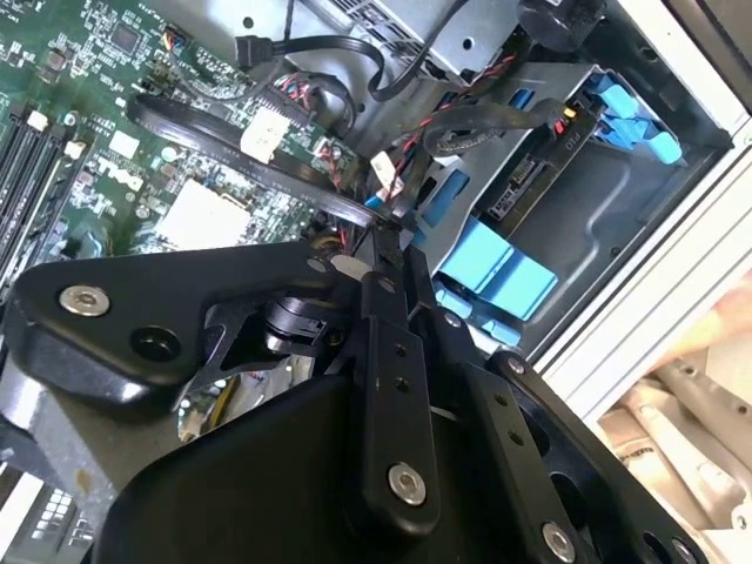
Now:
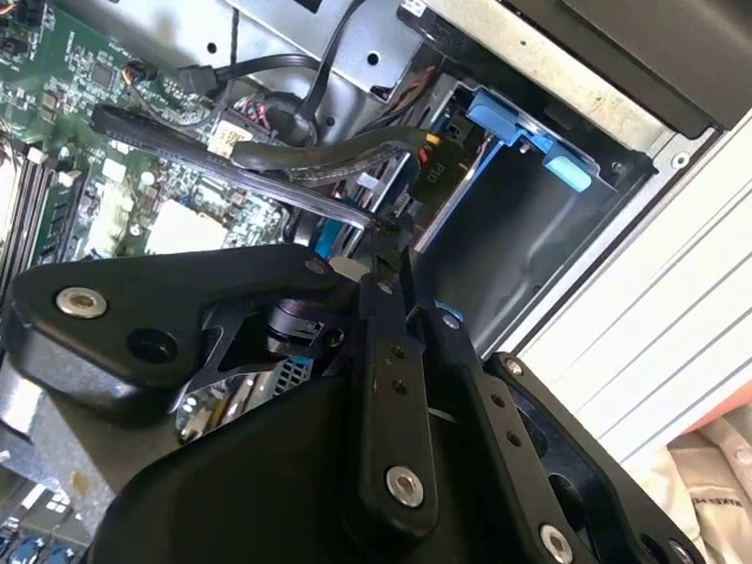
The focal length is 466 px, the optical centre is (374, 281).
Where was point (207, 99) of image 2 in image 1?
[243, 74]
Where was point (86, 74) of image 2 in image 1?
[105, 35]
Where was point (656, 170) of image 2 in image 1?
[733, 146]
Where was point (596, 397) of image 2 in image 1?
[561, 369]
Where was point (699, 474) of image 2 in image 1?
[618, 435]
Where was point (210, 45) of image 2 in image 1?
[247, 19]
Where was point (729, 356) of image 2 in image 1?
[659, 325]
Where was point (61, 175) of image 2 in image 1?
[69, 146]
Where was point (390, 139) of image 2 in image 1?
[538, 109]
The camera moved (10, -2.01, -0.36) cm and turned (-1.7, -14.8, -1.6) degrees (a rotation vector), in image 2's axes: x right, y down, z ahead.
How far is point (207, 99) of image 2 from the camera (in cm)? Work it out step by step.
In image 1: (243, 74)
Lens distortion: small
With the camera's turn undone = (243, 74) rotated by (1.7, 14.8, 1.6) degrees = (372, 63)
Shift in x = 372 - 207 = 165 px
Pixels from centre = 372 - 374 = -2 px
Depth = (focal length × move right - pixels from centre × move ahead) / shift = (466 × 10 - (-2) × (-0.36)) / 165 = (4660 - 0.72) / 165 = 4659.28 / 165 = 28.2 cm
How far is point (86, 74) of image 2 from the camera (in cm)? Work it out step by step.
In image 1: (105, 35)
Lens distortion: small
With the camera's turn undone = (105, 35) rotated by (1.7, 14.8, 1.6) degrees = (251, 38)
Shift in x = 251 - 86 = 165 px
Pixels from centre = 251 - 374 = -123 px
Depth = (focal length × move right - pixels from centre × move ahead) / shift = (466 × 10 - (-123) × (-0.36)) / 165 = (4660 - 44.28) / 165 = 4615.72 / 165 = 28.0 cm
